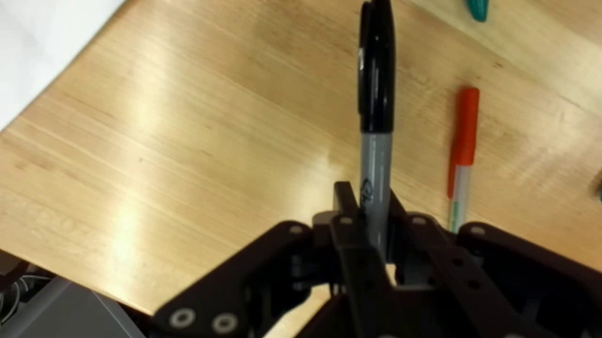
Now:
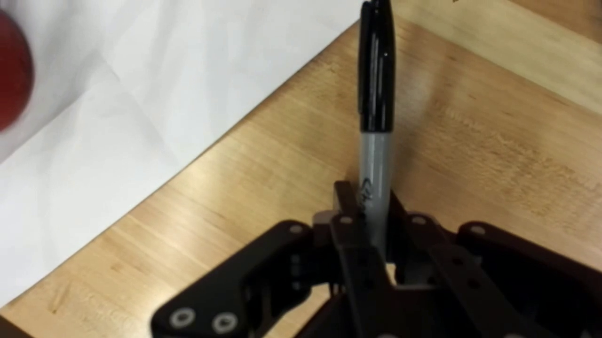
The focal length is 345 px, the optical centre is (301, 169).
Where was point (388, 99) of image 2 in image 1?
moved
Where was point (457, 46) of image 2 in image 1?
out of view
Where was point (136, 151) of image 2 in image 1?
[11, 52]
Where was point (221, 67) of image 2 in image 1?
out of view
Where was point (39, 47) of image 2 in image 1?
out of view
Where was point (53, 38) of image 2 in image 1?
out of view
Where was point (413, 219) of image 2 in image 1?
on the gripper
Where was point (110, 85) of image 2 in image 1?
out of view
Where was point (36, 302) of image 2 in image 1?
out of view
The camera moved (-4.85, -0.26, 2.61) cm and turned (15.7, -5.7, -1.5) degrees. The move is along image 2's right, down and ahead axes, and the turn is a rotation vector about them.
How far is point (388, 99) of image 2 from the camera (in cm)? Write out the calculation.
Same point in image 1: it moved, so can't triangulate
Depth by eye ≈ 13.4 cm
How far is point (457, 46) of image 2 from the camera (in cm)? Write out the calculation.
Same point in image 1: out of view, so can't triangulate
Depth by eye ≈ 16.3 cm
